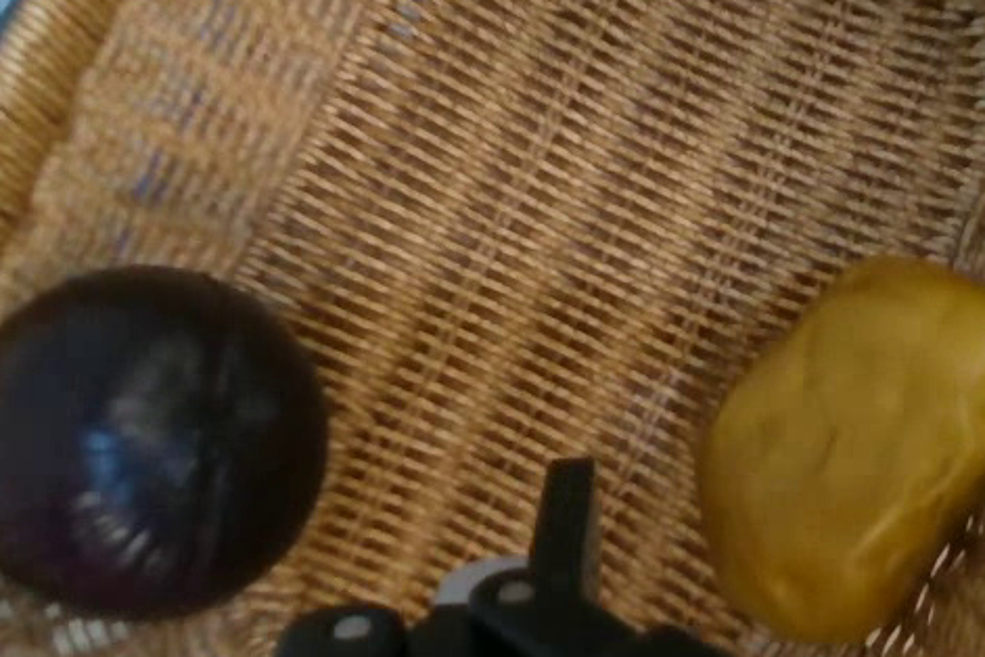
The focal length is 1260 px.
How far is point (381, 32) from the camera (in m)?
0.348
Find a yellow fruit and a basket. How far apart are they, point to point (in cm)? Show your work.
Yellow fruit: pixel (879, 421), depth ≈ 26.9 cm
Basket: pixel (532, 76), depth ≈ 34.3 cm
Difference in the image plane ≈ 11.7 cm
Depth difference = 34.3 − 26.9 = 7.4 cm
Straight-line distance = √(difference in the image plane² + depth difference²) = √(11.7² + 7.4²) = 13.8 cm
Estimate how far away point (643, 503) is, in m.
0.325
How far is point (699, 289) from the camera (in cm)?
33.2
